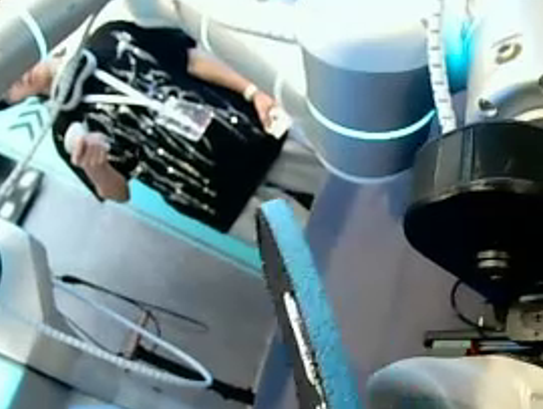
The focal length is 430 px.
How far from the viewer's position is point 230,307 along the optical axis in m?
2.368

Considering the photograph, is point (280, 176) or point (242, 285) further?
point (242, 285)

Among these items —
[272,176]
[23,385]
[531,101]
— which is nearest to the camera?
[531,101]

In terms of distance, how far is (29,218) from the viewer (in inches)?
82.03

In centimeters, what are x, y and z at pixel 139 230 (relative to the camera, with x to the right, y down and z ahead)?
(-74.3, 11.8, 232.6)

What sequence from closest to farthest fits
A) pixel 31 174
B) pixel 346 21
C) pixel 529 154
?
1. pixel 529 154
2. pixel 346 21
3. pixel 31 174

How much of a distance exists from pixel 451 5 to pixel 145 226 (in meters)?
2.288

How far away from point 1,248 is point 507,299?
0.671 m

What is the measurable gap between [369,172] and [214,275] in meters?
2.154

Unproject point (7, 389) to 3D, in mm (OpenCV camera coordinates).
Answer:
(-384, 225, 473)

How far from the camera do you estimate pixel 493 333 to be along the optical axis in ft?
0.518

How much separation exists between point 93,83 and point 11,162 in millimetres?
1540

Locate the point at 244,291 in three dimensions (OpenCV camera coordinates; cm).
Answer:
(-16.1, 50.2, 244.9)

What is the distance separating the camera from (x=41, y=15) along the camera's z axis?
0.385m

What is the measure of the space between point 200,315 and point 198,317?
0.067 ft

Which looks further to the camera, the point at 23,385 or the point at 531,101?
the point at 23,385

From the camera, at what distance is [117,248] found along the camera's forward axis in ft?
7.315

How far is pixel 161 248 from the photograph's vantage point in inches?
92.16

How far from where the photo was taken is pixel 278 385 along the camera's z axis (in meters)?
0.411

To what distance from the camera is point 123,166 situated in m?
1.127

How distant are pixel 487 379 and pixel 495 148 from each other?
0.224ft

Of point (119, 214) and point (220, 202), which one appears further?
point (119, 214)

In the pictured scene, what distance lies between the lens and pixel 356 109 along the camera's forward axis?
280mm
